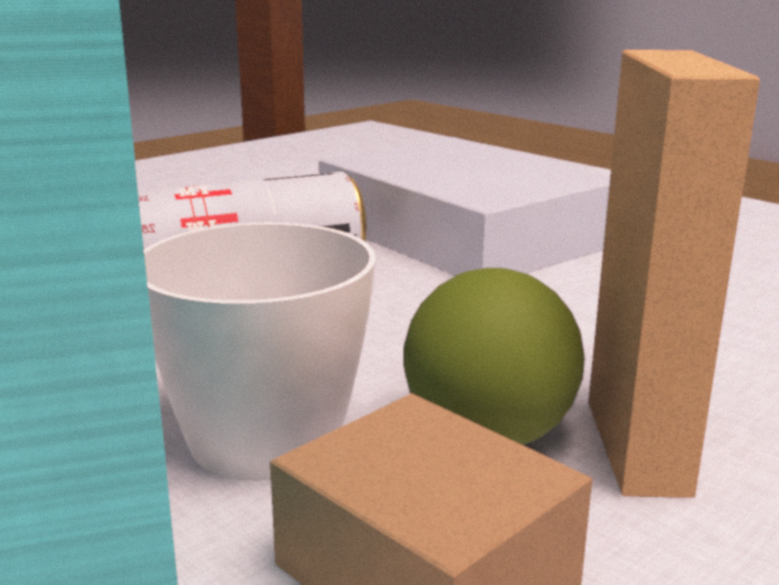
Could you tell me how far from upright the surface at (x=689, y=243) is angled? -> Roughly 0°.
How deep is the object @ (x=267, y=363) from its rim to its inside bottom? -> Roughly 69mm.
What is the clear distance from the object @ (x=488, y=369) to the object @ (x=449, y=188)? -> Roughly 125mm.
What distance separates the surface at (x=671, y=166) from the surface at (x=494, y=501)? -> Roughly 110mm.
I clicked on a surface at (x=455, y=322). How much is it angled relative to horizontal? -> Roughly 50°.
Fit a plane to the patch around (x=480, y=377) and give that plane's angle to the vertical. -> Roughly 13°.
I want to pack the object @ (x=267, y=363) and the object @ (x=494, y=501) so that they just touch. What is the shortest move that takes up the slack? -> Roughly 24mm.
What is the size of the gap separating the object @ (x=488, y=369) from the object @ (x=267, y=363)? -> Roughly 15mm.
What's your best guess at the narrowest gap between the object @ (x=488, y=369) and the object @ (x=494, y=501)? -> Roughly 14mm.
